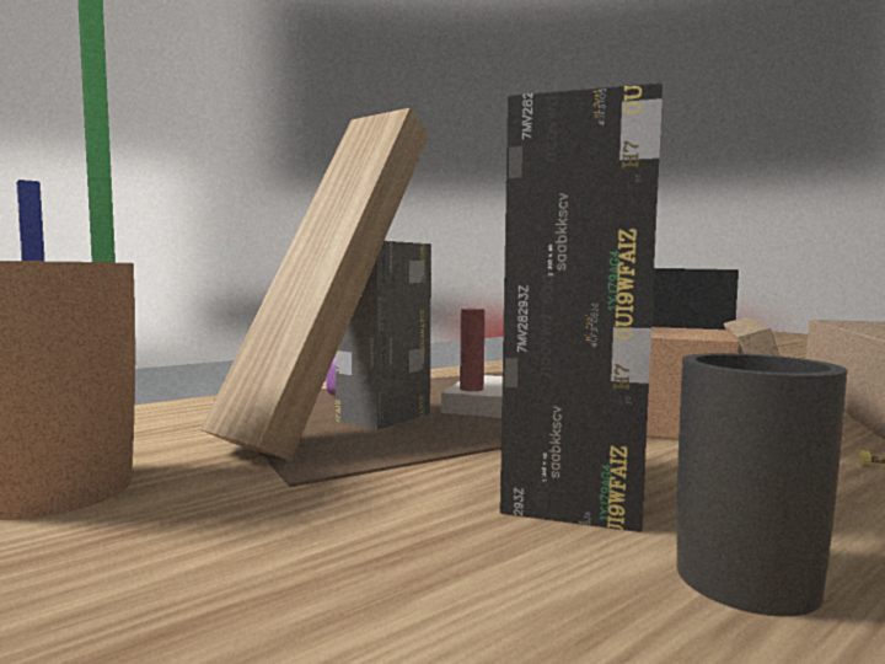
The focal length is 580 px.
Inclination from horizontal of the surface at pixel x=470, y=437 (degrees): 0
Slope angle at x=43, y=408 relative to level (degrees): 87
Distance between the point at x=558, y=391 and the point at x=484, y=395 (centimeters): 19
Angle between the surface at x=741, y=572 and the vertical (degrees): 2
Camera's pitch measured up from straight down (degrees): 84
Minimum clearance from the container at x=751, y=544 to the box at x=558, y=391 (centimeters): 2
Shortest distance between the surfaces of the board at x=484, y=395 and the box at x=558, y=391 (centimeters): 9
